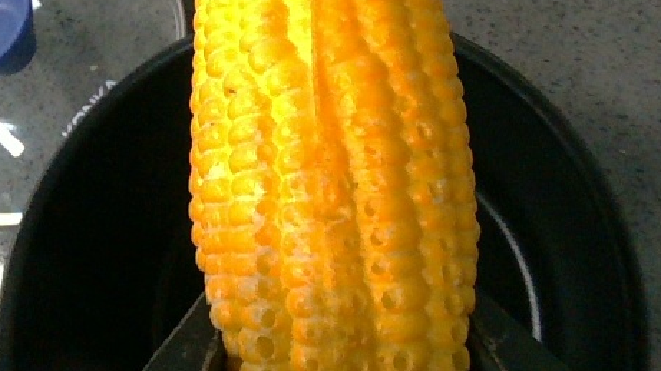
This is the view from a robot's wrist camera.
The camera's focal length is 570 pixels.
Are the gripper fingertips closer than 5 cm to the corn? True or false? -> True.
